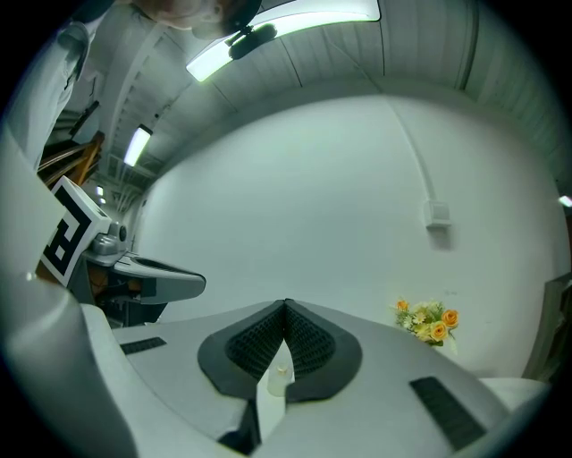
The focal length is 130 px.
Distance of pixel 374,153 from the lens in cm? Digits only.
Answer: 47.7
I need to know which of pixel 296,340 and pixel 223,164 is farther from the camera.
Answer: pixel 223,164
How far are pixel 296,340 and pixel 377,205 from each other in cm? Digits only.
Answer: 50.0
Pixel 371,238 from pixel 278,191, distance in cm? Digits only.
Answer: 42.9
Looking at this photo, what's the depth of pixel 391,133 in cm? Digits only.
Answer: 46.4
depth of pixel 377,205
Measure in cm. Digits only.
Answer: 43.0
i need the depth for pixel 371,238
Measure in cm. Digits only.
Answer: 41.4
